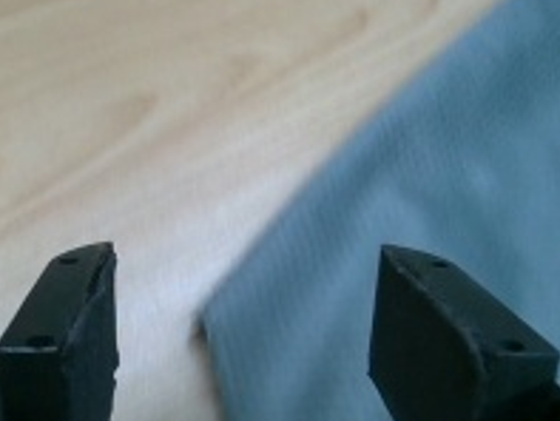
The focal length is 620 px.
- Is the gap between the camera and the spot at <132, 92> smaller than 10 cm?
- No.
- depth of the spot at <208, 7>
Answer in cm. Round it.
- Along the camera's viewing axis, the spot at <208, 7> is 21 cm out.
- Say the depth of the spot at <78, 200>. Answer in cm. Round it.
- The estimated depth of the spot at <78, 200> from the camera is 16 cm.
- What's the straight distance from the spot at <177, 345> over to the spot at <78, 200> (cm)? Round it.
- The 3D distance between the spot at <177, 345> and the spot at <78, 200> comes to 5 cm.
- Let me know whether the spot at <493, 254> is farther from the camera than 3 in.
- Yes.
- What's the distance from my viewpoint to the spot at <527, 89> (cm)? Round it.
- Looking through the camera, the spot at <527, 89> is about 22 cm away.
